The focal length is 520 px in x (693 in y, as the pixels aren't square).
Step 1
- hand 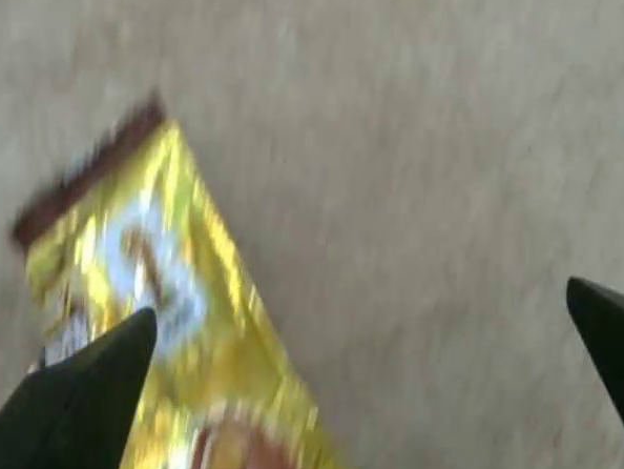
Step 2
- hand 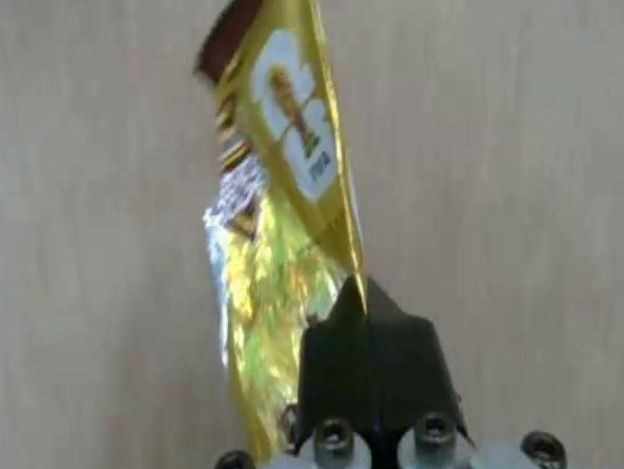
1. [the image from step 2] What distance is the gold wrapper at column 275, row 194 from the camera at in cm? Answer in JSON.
{"answer_cm": 16}
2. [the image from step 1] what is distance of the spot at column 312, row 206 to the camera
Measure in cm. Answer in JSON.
{"answer_cm": 17}
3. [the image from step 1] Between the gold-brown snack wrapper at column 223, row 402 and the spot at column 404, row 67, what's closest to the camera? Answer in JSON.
{"answer": "gold-brown snack wrapper at column 223, row 402"}
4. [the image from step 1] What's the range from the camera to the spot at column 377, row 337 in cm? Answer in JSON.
{"answer_cm": 16}
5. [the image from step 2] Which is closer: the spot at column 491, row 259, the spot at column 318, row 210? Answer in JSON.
{"answer": "spot at column 318, row 210"}
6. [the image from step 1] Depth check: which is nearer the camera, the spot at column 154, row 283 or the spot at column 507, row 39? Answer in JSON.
{"answer": "spot at column 154, row 283"}
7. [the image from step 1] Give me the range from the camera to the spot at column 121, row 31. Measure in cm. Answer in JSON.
{"answer_cm": 18}
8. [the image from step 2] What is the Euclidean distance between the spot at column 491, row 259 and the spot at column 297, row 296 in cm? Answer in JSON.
{"answer_cm": 8}
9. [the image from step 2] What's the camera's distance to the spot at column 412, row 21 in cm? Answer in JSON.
{"answer_cm": 24}
